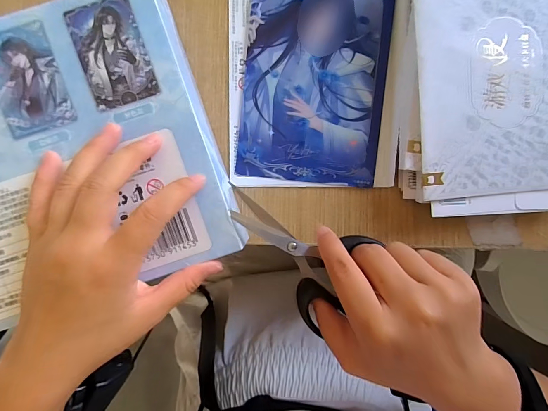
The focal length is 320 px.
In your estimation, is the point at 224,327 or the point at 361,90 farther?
the point at 224,327

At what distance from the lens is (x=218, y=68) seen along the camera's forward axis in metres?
0.245

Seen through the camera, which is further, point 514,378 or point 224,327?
point 224,327

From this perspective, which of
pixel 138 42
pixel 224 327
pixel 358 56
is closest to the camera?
pixel 138 42

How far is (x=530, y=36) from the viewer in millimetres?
210

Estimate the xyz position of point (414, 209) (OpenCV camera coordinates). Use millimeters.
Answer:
(114, 3, 248)

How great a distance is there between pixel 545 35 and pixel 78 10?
322mm

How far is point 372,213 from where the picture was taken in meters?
0.252

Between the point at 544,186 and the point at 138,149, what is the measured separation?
11.41 inches

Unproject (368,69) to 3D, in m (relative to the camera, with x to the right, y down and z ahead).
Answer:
(0.074, -0.106, 0.236)

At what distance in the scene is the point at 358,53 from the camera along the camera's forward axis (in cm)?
23.4

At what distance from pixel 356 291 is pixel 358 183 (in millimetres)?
97

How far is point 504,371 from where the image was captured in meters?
0.201

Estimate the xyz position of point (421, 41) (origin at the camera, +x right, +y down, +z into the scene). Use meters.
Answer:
(0.103, -0.115, 0.207)

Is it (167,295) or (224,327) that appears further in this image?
(224,327)

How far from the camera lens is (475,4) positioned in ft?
0.680

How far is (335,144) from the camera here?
24.3 centimetres

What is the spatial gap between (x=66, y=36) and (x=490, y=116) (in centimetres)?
29.1

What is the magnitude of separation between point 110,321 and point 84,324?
0.012m

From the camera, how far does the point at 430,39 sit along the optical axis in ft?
0.676

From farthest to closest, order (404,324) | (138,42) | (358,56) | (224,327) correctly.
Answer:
(224,327)
(358,56)
(138,42)
(404,324)

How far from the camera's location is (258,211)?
8.57 inches

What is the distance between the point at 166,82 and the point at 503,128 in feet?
0.783
